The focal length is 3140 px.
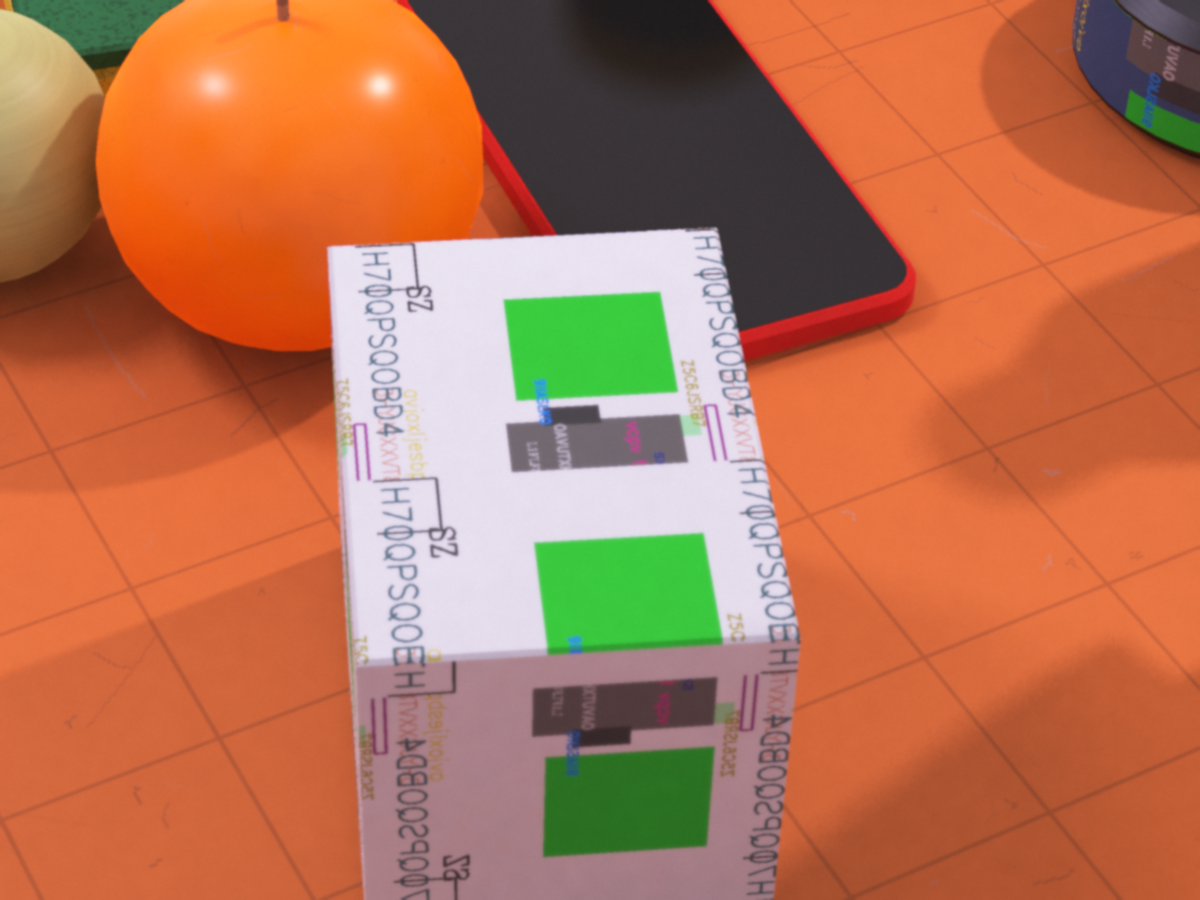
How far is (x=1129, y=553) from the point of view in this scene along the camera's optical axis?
61.0 cm

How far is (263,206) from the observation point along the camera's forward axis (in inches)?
23.47

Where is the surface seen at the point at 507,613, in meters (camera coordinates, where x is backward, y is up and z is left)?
(-0.490, -0.026, 0.014)

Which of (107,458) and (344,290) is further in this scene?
(107,458)

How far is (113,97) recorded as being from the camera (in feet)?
2.03

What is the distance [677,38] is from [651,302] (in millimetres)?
181

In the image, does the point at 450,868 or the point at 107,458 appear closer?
the point at 450,868

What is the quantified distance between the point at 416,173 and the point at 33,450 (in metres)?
0.10

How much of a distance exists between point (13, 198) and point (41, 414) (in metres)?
0.04

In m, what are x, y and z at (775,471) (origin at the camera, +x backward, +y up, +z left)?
(-0.624, -0.004, -0.035)

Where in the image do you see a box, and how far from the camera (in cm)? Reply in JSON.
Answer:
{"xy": [558, 572], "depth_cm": 49.7}

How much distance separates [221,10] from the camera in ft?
2.01

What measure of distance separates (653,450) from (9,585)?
0.482 feet

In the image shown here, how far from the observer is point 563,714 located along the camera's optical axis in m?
0.49

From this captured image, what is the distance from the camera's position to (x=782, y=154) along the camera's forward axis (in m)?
0.68

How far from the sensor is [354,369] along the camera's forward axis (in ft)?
1.74

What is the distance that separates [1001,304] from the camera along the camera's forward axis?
662 mm

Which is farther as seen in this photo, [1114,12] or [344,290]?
[1114,12]
